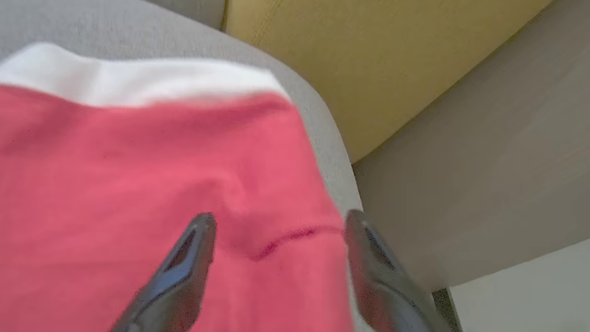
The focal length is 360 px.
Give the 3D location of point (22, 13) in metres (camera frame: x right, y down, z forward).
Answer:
(-0.172, -0.097, 0.217)

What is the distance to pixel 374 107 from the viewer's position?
509 millimetres

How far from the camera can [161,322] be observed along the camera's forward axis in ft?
0.231

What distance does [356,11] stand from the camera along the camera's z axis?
388 mm

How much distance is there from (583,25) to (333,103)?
282 millimetres

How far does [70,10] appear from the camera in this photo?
9.61 inches

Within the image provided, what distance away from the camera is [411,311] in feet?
0.238

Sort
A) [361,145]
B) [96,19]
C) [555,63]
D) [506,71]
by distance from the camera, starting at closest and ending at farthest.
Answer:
[96,19] → [555,63] → [506,71] → [361,145]

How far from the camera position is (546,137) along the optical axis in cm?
40.9

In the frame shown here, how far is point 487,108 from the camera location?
0.472 metres

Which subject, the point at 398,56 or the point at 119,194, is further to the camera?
the point at 398,56

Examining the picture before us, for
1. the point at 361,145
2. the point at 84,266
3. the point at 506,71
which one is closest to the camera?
the point at 84,266

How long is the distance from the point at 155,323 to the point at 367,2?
0.385 metres

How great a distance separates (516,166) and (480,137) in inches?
2.42

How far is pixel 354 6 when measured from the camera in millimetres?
384

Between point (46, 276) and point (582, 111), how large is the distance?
0.487 metres

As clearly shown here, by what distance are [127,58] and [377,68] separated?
0.303 m

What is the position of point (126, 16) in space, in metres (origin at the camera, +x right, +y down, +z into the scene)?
(-0.130, -0.115, 0.275)

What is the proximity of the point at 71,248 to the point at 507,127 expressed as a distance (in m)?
0.472

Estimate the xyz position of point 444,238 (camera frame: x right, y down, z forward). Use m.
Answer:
(0.206, 0.100, 0.494)

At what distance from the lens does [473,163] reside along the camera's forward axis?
0.475m

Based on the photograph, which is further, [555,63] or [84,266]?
[555,63]

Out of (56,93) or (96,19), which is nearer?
(56,93)
